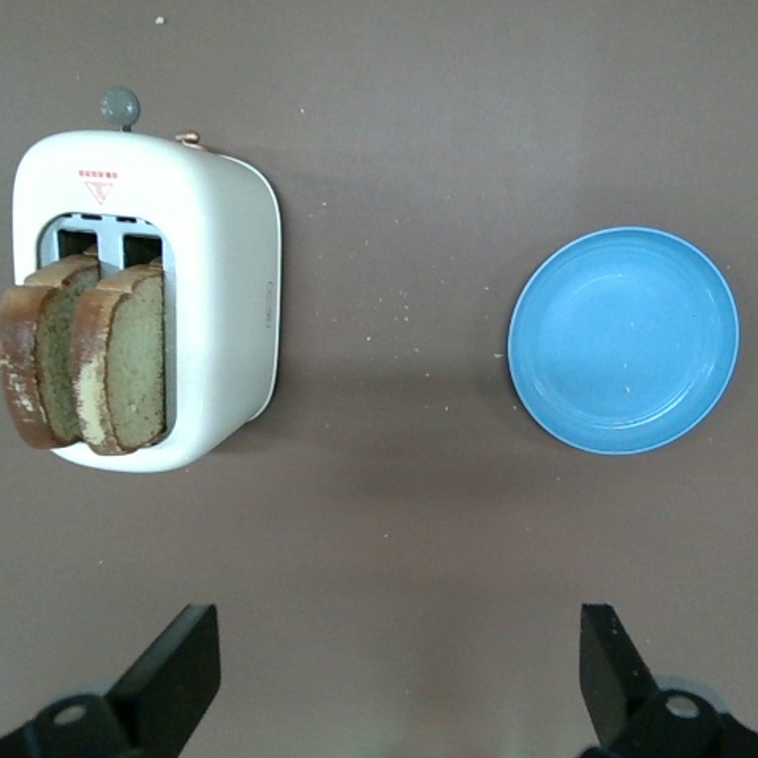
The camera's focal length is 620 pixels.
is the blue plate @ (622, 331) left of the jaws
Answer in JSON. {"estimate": false}
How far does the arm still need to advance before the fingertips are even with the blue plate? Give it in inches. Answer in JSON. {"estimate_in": 15.2}
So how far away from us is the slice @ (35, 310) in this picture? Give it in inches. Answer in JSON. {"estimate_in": 12.9}
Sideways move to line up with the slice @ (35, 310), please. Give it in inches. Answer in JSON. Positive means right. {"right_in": -8.2}
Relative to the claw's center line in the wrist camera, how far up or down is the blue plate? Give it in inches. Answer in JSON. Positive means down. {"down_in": -3.0}
